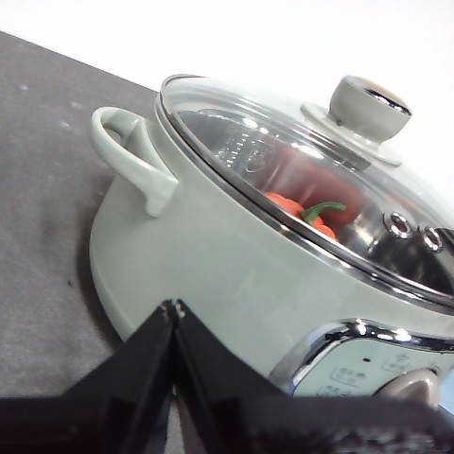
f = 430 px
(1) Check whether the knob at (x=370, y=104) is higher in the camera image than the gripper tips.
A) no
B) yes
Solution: B
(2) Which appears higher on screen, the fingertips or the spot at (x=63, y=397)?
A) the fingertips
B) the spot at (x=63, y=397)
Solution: A
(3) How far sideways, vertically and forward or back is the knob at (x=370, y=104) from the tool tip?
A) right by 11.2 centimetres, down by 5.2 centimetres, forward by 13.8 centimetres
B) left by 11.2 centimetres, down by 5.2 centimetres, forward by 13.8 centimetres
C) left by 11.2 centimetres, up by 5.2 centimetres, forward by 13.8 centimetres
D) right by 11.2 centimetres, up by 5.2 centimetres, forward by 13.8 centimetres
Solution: D
